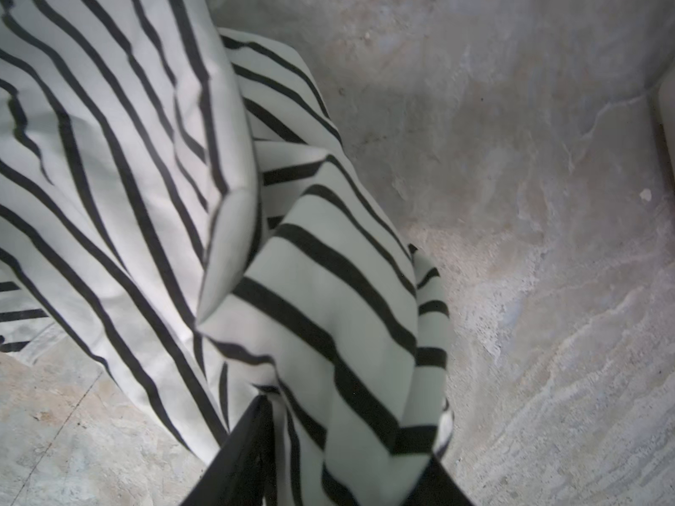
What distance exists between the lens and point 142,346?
0.153m

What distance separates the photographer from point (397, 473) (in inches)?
2.38

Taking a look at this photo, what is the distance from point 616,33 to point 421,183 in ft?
0.479

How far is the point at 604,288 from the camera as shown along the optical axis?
8.11 inches

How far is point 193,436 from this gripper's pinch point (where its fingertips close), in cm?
10.4

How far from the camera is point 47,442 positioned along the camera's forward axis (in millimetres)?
170

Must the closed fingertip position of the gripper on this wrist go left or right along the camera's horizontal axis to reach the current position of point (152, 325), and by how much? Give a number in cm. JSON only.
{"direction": "left", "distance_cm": 9.7}

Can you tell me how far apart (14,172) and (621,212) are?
1.171ft

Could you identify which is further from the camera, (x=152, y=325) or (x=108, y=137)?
(x=152, y=325)

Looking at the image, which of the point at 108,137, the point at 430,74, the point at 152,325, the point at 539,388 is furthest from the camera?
the point at 539,388

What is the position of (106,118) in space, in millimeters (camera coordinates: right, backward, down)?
(-110, -126, -60)

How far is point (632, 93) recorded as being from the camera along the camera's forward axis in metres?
0.192

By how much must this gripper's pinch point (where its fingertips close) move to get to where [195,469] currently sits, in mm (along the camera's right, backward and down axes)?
(-89, -90, 86)

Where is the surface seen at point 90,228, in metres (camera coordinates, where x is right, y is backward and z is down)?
(-0.128, -0.138, -0.012)

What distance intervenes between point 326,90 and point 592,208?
185 millimetres

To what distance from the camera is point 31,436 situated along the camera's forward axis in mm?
168

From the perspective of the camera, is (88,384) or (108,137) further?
(88,384)

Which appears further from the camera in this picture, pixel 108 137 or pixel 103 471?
pixel 103 471

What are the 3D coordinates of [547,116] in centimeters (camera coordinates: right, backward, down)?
(12.9, -18.6, -7.9)

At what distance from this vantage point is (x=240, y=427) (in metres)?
0.074

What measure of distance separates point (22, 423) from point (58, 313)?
83mm

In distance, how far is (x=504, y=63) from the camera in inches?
7.04

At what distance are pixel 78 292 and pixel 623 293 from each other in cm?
34.4

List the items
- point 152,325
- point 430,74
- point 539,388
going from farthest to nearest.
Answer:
point 539,388 → point 430,74 → point 152,325

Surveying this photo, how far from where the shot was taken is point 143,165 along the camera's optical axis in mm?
128

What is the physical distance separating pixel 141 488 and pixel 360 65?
0.949 ft

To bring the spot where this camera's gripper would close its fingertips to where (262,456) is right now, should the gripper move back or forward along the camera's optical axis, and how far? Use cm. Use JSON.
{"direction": "back", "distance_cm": 2.0}
